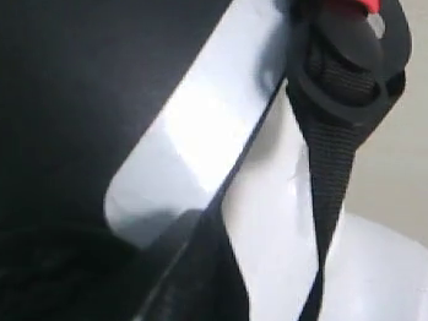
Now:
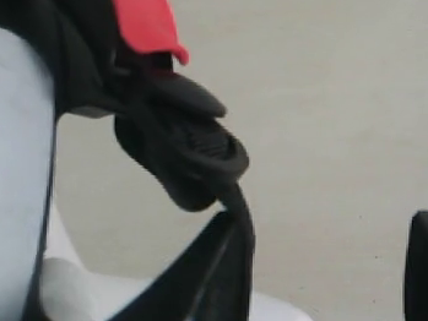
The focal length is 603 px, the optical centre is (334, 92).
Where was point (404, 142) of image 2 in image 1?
out of view
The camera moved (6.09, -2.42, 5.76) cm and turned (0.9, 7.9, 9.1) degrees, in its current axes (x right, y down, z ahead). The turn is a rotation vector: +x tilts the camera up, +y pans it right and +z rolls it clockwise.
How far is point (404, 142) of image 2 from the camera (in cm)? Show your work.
Same point in image 1: out of view, so can't triangulate
Depth ≈ 44.6 cm
